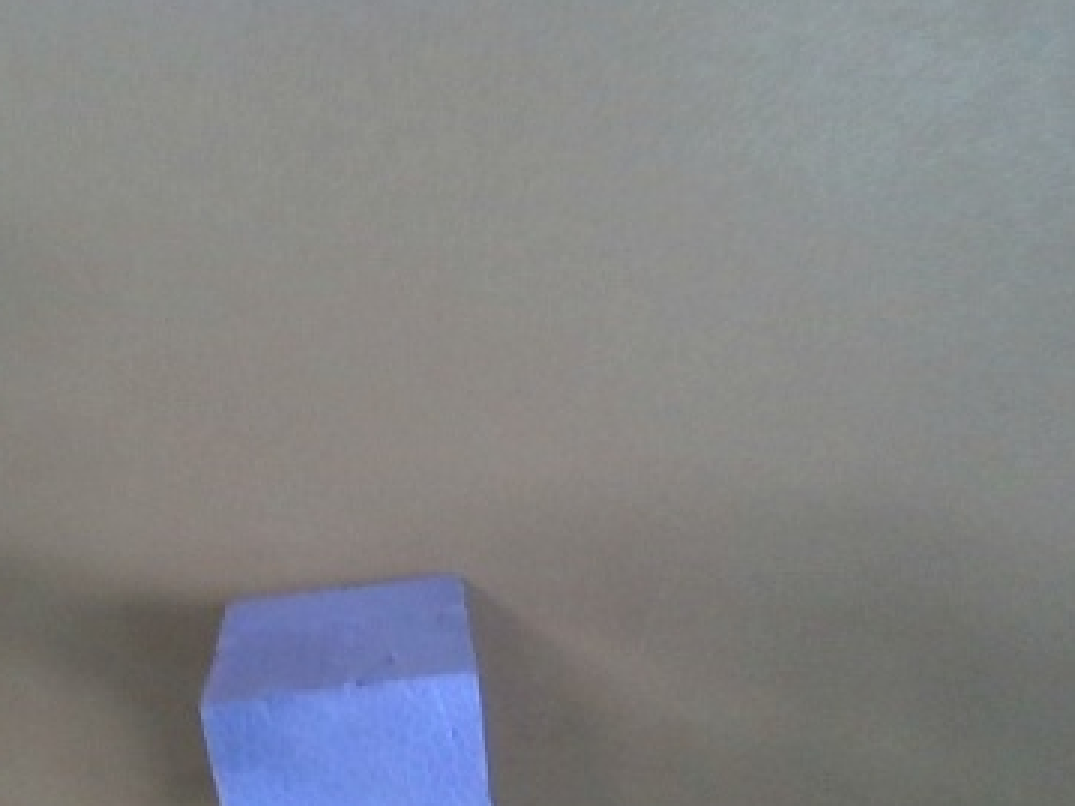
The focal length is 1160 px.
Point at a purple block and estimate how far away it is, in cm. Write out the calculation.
Position in the image: (342, 714)
Edge pixels: (215, 775), (482, 741)
Apparent span = √((482 - 215)² + (775 - 741)²) = 269 px
True span ≈ 5.6 cm
Distance from the camera = focal length × true span / apparent span = 1160 × 5.6 / 269 = 24.1 cm
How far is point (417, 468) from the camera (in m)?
0.28
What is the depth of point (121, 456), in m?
0.28
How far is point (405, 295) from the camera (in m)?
0.27
